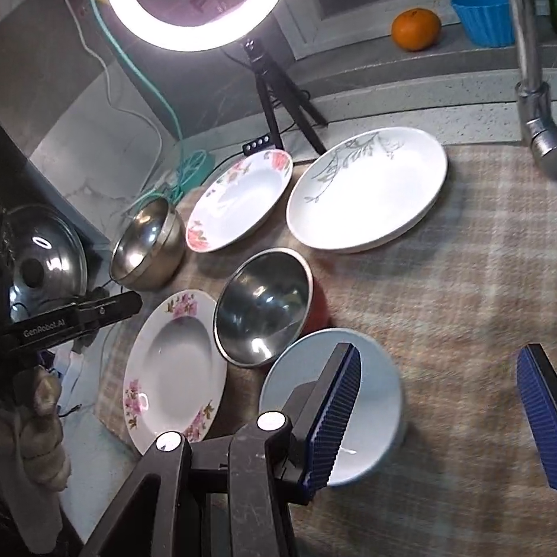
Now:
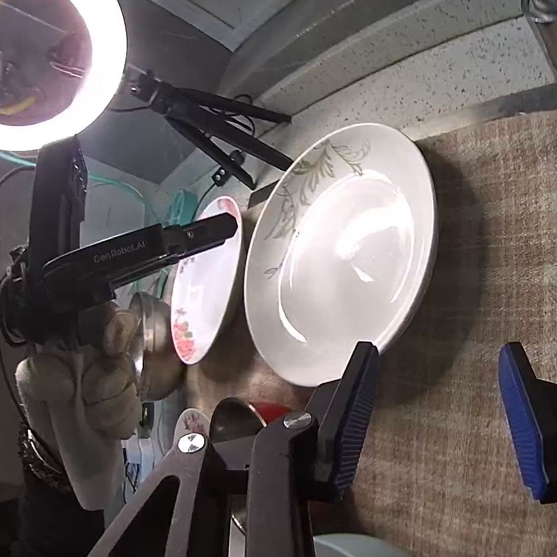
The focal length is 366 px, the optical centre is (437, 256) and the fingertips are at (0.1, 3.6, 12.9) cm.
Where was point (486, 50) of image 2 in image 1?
[482, 116]
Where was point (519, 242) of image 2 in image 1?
[484, 199]
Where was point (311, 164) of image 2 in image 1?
[359, 144]
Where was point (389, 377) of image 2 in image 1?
[388, 260]
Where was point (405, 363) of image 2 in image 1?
[401, 253]
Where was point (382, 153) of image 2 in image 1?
[411, 149]
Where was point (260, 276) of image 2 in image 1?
[301, 199]
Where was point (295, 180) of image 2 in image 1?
[344, 150]
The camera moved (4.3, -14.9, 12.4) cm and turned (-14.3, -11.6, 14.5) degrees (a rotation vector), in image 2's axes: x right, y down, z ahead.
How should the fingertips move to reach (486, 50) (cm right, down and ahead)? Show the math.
In image 1: (482, 116)
Lens distortion: too large to triangulate
Depth ~ 28.1 cm
Right of the camera ~ 4.3 cm
Down from the camera ~ -18.1 cm
Offset = (right, down, depth) - fingertips = (4.3, -18.1, 28.1) - (0.1, 3.6, 12.9) = (4.2, -21.7, 15.2) cm
Between the fingers? no
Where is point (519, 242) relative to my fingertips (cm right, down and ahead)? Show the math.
In image 1: (484, 199)
Lens distortion: small
With the camera's turn undone = (484, 199) rotated by (14.3, 11.6, -14.5) degrees = (538, 73)
Shift in y = 73 - 242 = -169 px
Pixels from centre = 73 - 256 = -183 px
Depth = (focal length * move down - pixels from centre * move ahead) / shift = (366 * (-14.9) - (-183) * 12.4) / (-169) = (-5453.4 - (-2269.2)) / (-169) = -3184.2 / (-169) = 18.8 cm
Right of the camera = (x - centre x) * depth / focal length = (519 - 437) * 18.8 / 366 = 4.2 cm
Down from the camera = (y - centre y) * depth / focal length = (242 - 256) * 18.8 / 366 = -0.7 cm
Offset = (right, down, depth) - fingertips = (4.2, -0.7, 18.8) - (0.1, 3.6, 12.9) = (4.1, -4.3, 5.9) cm
Between the fingers? no
